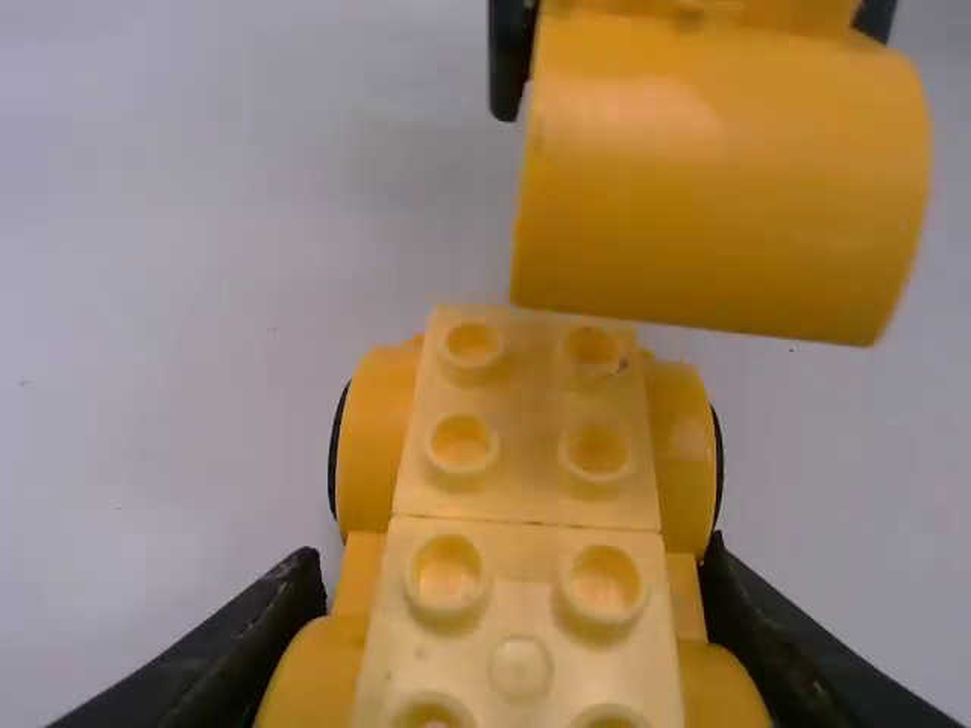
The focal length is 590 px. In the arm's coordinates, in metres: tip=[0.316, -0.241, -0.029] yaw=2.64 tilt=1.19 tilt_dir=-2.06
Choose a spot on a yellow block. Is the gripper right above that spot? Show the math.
Yellow block: at (725, 178)
Going straight down, the gripper lands at: (501, 584)
Offset right in the image ≈ 0.021 m
Offset up in the image ≈ 0.008 m
Image right, in the arm's axes = (cos(yaw), sin(yaw)) = (cos(2.64), sin(2.64)) = (-0.877, 0.481)
Image up, in the arm's axes = (-sin(yaw), cos(yaw)) = (-0.481, -0.877)
Move = offset right × image right + offset up × image up = 0.021 × (-0.877, 0.481) + 0.008 × (-0.481, -0.877) = (-0.022, 0.003) m
Target = tip + move = (0.316, -0.241) + (-0.022, 0.003) = (0.294, -0.238) m
Length of the move = √((-0.022)² + 0.003²) = 0.022 m
Lined up (within 0.02 m)? 0.022 ≥ 0.02, so no
